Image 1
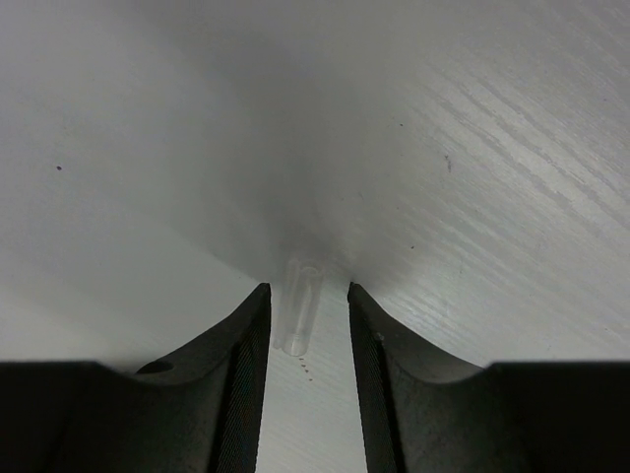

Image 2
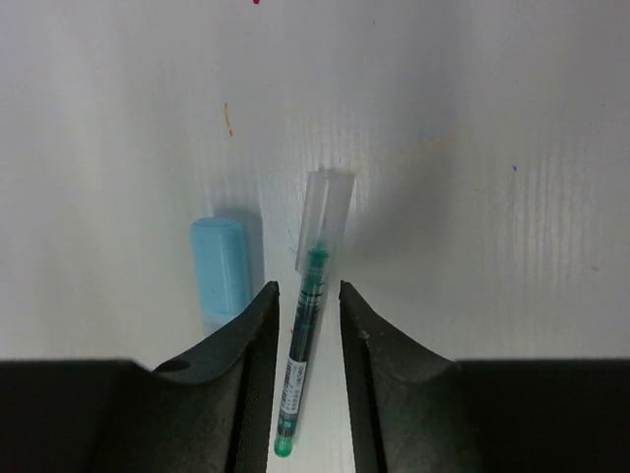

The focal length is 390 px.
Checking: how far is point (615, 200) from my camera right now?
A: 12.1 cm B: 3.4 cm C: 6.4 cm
A
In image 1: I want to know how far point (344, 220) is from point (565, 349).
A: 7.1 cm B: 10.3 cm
B
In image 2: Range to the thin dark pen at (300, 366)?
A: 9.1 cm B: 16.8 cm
B
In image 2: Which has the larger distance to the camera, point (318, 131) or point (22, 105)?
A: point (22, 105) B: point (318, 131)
A
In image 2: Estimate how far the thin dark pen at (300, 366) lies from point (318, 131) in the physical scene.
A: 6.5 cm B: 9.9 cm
B
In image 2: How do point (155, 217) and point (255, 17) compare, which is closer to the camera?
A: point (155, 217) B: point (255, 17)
B
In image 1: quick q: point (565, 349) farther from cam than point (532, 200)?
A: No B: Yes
B
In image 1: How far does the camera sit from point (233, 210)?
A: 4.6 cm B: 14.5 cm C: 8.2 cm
B
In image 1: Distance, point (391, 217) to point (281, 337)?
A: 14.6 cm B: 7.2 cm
B
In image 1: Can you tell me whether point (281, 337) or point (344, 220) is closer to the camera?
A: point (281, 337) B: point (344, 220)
B
